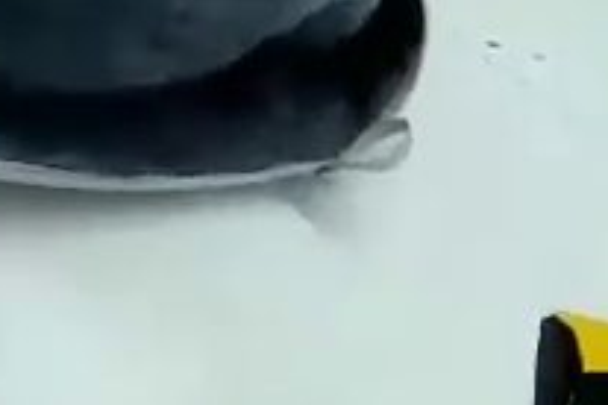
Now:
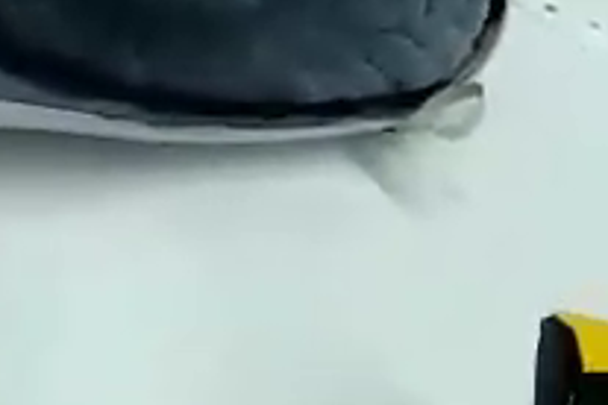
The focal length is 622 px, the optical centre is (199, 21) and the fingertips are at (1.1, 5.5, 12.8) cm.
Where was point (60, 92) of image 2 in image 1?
[9, 144]
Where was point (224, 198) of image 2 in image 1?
[172, 243]
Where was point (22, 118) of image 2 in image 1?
out of view
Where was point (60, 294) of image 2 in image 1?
[18, 331]
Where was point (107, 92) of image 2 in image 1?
[51, 141]
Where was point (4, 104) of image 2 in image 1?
out of view
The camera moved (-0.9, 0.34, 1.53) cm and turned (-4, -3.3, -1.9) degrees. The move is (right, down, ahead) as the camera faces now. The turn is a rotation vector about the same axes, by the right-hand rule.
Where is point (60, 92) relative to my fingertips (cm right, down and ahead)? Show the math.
In image 1: (9, 144)
Lens distortion: too large to triangulate
Depth by eye ~ 18.5 cm
Right of the camera = (x - centre x) * depth / focal length = (60 - 199) * 18.5 / 622 = -4.1 cm
Down from the camera = (y - centre y) * depth / focal length = (92 - 21) * 18.5 / 622 = 2.1 cm
From the fingertips = (right, down, depth) - fingertips = (-4.1, 2.1, 18.5) - (1.1, 5.5, 12.8) = (-5.2, -3.4, 5.7) cm
Between the fingers? no
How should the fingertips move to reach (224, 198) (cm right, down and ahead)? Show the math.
In image 1: (172, 243)
Lens distortion: too large to triangulate
Depth by eye ~ 19.3 cm
Right of the camera = (x - centre x) * depth / focal length = (224 - 199) * 19.3 / 622 = 0.8 cm
Down from the camera = (y - centre y) * depth / focal length = (198 - 21) * 19.3 / 622 = 5.5 cm
From the fingertips = (right, down, depth) - fingertips = (0.8, 5.5, 19.3) - (1.1, 5.5, 12.8) = (-0.3, 0.0, 6.5) cm
Between the fingers? no
